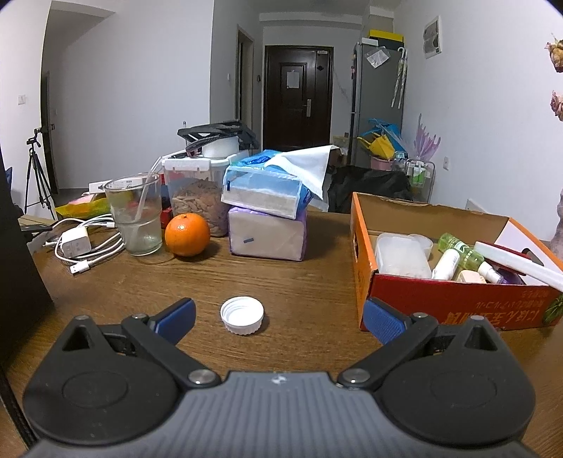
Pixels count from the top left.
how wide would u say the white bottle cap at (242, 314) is Approx. 4.1 centimetres.
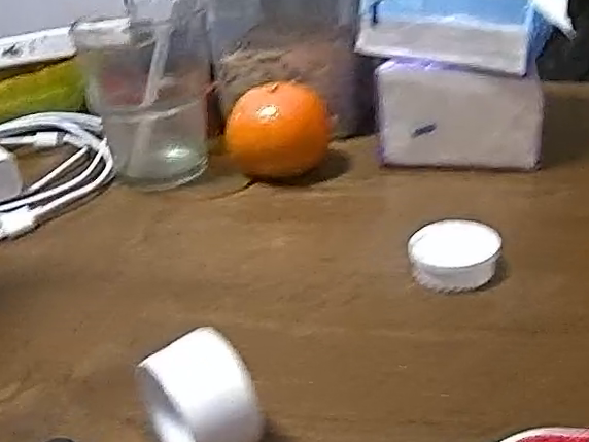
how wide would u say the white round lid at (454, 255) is Approx. 4.4 centimetres.
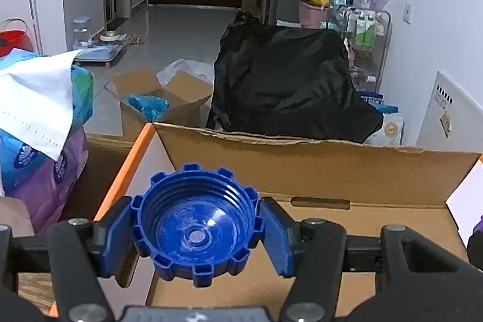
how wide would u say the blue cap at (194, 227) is Approx. 5.0 centimetres.
